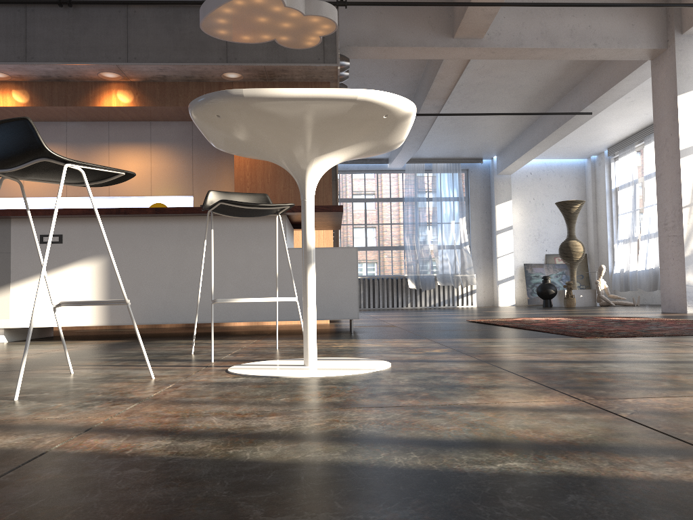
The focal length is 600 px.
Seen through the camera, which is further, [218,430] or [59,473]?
[218,430]

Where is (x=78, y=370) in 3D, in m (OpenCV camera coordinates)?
(-1.17, 0.39, 2.40)

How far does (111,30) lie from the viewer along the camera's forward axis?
613cm

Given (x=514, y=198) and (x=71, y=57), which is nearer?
(x=71, y=57)

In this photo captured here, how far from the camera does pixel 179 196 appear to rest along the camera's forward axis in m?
7.13

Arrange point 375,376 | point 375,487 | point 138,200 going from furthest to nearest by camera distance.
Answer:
point 138,200
point 375,376
point 375,487

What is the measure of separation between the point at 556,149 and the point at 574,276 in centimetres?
385

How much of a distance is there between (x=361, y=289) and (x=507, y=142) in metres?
5.17

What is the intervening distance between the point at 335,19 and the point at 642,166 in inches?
443

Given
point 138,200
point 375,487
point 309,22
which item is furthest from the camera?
point 138,200

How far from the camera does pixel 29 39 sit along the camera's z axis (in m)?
6.06

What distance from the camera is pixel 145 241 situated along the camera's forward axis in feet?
14.7

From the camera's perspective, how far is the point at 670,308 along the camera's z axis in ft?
25.2

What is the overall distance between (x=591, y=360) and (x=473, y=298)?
13.6 meters

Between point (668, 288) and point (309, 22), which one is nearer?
point (309, 22)

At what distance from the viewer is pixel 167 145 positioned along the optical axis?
714 cm

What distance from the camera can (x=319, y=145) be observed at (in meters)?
2.19

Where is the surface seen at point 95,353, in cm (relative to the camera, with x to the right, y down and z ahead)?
(-147, 43, 319)

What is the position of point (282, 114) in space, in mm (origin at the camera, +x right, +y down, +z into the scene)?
(-301, -532, 2014)

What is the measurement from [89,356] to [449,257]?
43.1 ft

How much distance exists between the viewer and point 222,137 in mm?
2238

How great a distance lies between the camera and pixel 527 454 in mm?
963

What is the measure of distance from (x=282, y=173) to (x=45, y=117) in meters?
2.86
